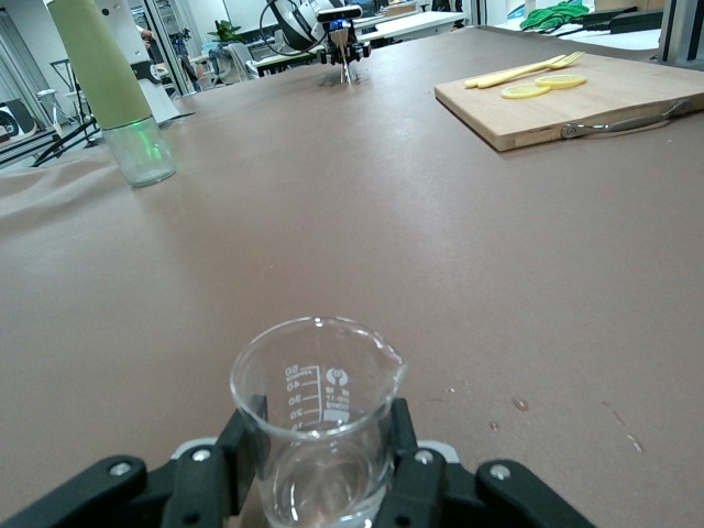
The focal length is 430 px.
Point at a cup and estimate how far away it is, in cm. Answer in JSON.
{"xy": [314, 384], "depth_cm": 16.6}
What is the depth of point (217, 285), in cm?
30.4
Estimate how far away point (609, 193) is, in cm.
29.9
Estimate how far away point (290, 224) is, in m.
0.368
